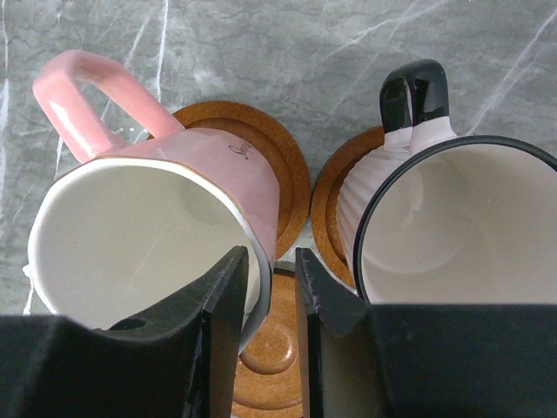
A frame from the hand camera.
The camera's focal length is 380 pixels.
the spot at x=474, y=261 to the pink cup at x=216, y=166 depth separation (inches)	3.0
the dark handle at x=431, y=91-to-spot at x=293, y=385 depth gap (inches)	4.7
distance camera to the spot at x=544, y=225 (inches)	5.9
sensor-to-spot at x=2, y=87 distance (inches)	9.4
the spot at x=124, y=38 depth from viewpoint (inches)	9.1
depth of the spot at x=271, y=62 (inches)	9.0
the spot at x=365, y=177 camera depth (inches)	6.7
